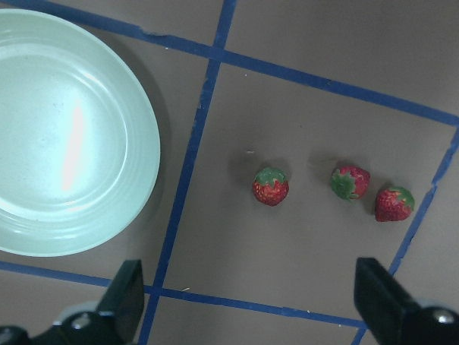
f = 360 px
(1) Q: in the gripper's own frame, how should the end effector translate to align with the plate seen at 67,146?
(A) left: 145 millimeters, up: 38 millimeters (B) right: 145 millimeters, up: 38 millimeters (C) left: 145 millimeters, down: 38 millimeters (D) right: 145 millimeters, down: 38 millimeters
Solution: A
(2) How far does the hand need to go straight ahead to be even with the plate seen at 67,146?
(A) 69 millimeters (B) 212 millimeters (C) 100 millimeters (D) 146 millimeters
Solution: D
